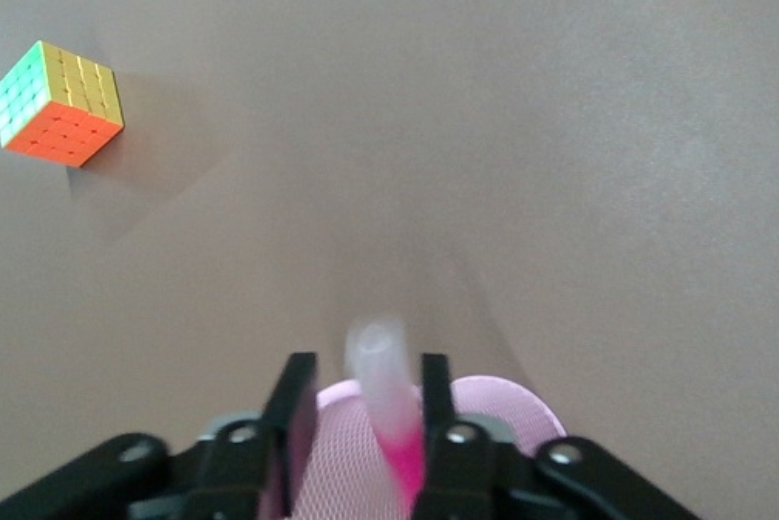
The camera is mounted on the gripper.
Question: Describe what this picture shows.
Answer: A black gripper holds a blurry pink and whitish marker-like object over a pink mesh container on a plain grey surface, with a colorful puzzle cube at the upper left.

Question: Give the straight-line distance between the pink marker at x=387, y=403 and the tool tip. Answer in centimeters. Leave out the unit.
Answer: 2.3

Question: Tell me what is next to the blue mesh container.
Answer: The mesh container is pink, not blue, and the black gripper's jaws are next to it in view.

